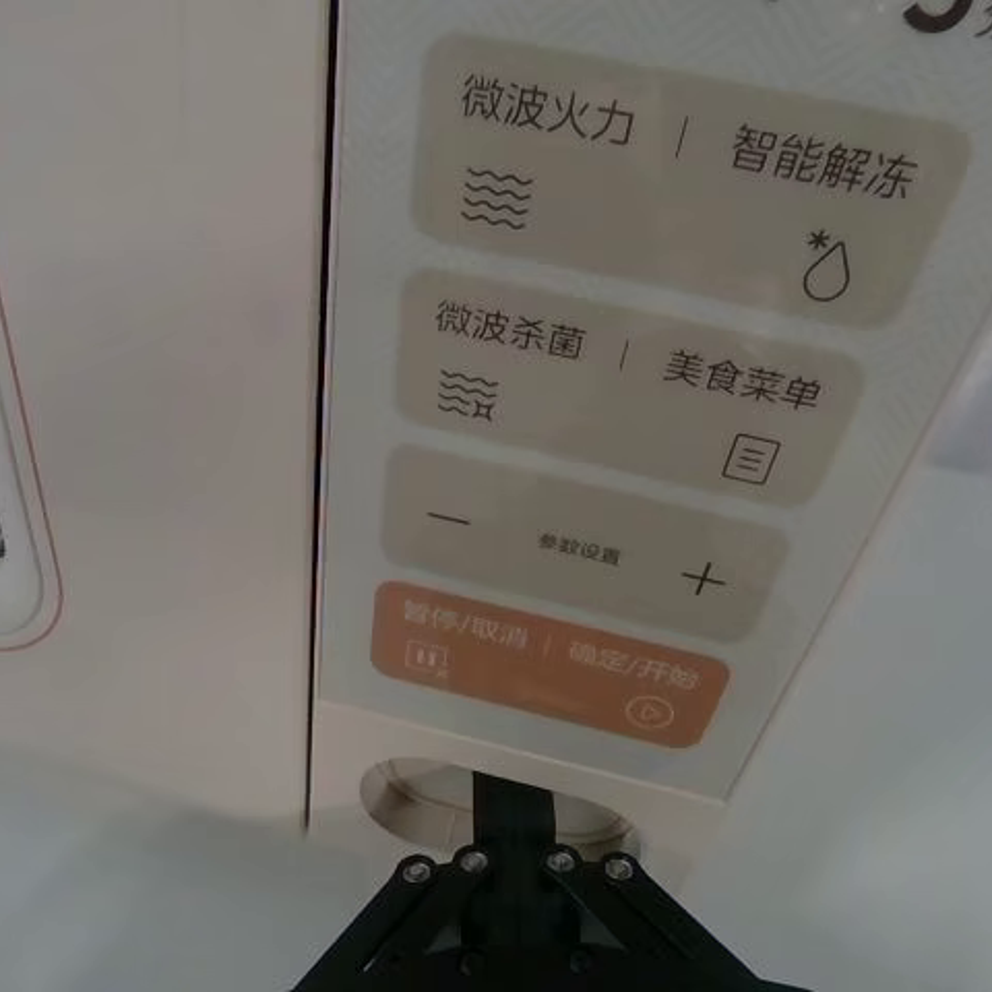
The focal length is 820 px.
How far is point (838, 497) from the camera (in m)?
0.108
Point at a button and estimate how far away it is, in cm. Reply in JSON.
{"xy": [432, 790], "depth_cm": 17.7}
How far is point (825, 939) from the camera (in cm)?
19.8
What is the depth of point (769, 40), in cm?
8.1
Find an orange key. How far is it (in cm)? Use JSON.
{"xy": [548, 662], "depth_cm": 13.6}
